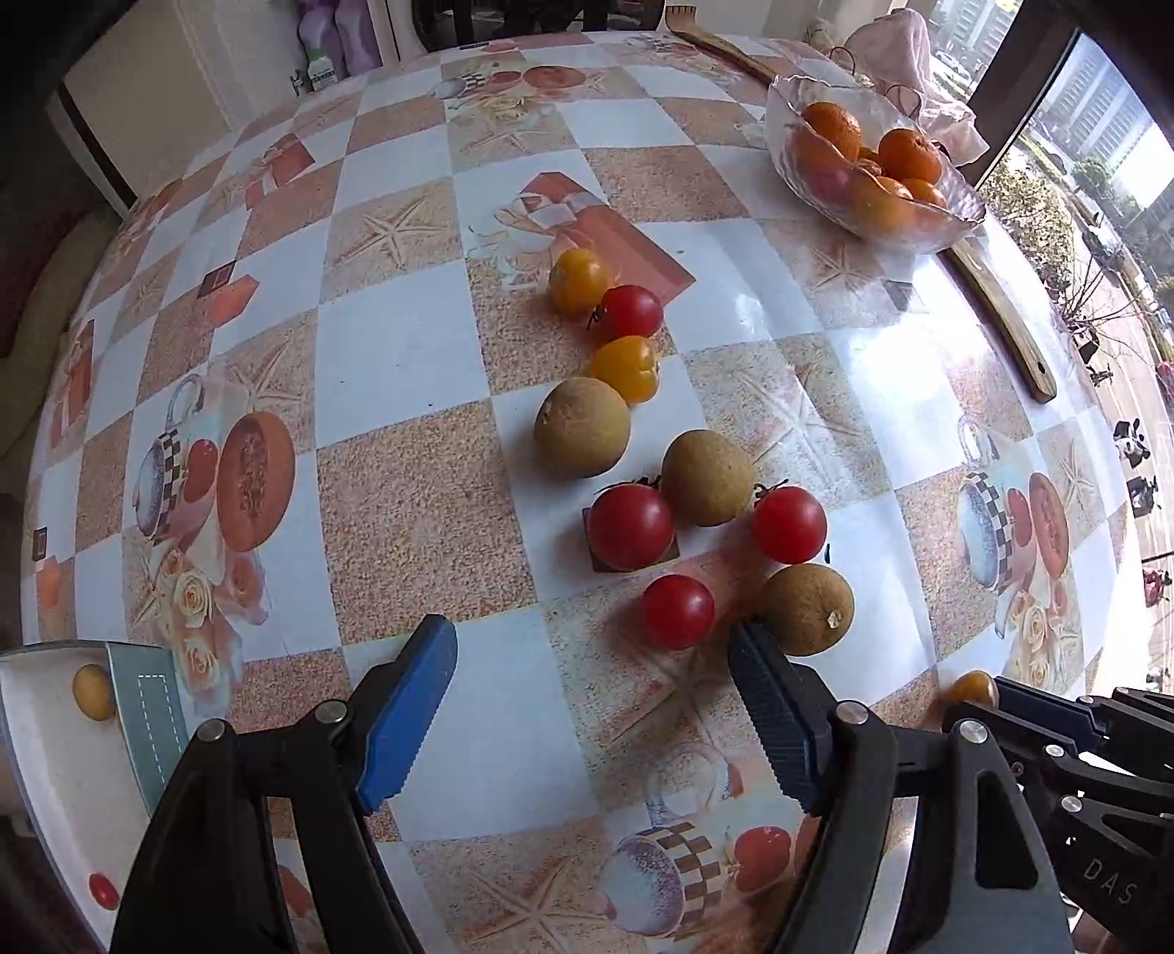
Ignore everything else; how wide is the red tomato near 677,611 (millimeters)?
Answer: 20 mm
